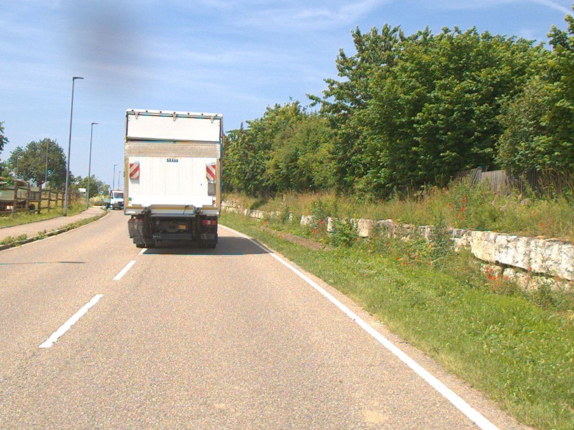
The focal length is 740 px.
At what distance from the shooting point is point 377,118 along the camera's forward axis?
80.5 feet

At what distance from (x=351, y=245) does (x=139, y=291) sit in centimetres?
1272

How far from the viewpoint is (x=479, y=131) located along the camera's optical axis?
2125cm

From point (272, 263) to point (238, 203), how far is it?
45.2 metres

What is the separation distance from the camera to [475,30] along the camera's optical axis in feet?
71.7

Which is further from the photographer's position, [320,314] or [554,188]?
[554,188]

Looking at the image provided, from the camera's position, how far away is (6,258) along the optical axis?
16766mm

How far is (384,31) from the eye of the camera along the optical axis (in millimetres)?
31226

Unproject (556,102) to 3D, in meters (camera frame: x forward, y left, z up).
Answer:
(14.12, -5.05, 2.02)

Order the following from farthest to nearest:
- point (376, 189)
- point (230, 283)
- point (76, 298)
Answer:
1. point (376, 189)
2. point (230, 283)
3. point (76, 298)

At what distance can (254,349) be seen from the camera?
740 centimetres

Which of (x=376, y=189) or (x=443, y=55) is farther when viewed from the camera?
(x=376, y=189)

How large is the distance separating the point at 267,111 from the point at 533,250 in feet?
152

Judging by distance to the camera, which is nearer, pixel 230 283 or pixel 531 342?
pixel 531 342

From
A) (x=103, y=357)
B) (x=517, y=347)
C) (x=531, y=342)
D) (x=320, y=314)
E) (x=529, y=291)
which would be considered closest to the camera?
(x=103, y=357)

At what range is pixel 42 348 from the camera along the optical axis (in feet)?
23.6

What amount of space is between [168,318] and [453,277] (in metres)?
6.12

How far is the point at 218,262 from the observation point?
17046mm

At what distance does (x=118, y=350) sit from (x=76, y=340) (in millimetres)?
676

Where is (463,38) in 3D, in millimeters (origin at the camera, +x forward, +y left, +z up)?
(21845, -5189, 4946)

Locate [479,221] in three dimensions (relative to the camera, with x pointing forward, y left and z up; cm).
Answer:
(1546, -397, -13)

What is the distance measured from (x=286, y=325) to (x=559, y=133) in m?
8.35

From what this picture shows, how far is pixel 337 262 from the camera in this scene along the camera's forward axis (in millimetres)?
17223
